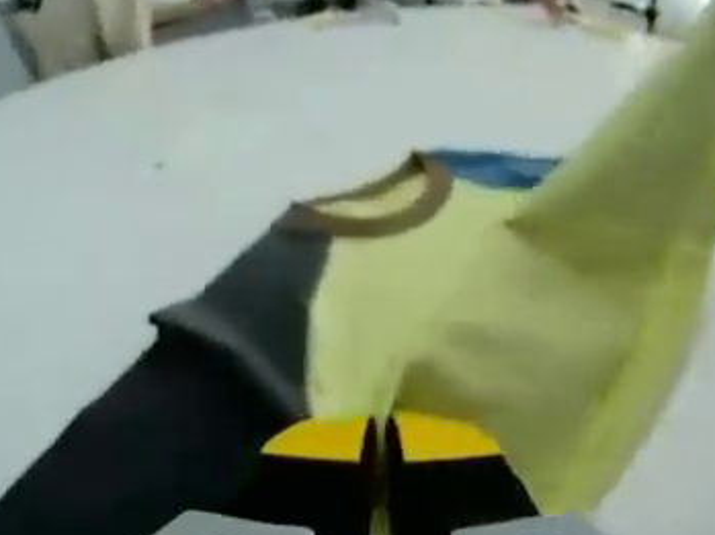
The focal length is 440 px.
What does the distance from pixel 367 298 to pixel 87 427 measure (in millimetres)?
170

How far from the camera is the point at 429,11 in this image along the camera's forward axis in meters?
1.099

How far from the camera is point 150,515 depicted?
149 mm

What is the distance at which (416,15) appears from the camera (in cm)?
102.7

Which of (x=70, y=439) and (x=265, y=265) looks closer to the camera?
(x=70, y=439)

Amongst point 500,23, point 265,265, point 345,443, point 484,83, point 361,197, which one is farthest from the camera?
point 500,23

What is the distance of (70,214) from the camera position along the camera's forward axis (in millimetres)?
314

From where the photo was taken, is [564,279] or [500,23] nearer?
[564,279]

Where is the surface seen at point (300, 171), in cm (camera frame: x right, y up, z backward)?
(-4.9, 8.1, -36.3)

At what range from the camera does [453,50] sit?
72.1cm

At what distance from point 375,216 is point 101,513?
251mm

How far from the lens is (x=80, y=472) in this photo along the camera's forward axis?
158mm

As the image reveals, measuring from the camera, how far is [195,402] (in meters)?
0.194

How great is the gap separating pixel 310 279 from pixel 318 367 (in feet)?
0.211

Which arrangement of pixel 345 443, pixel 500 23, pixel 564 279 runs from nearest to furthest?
1. pixel 345 443
2. pixel 564 279
3. pixel 500 23

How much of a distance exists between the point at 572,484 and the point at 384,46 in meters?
0.763

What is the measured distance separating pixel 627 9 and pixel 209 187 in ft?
7.422

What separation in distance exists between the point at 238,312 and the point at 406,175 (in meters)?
0.183

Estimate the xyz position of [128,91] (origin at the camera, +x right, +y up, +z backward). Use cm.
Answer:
(-35.2, 25.6, -55.5)

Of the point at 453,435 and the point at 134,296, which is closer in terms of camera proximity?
the point at 453,435

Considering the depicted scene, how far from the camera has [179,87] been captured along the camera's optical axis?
21.86 inches

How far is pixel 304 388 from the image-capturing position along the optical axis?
202 millimetres

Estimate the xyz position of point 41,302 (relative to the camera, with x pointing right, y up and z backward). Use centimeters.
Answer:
(-21.3, -3.0, -23.8)
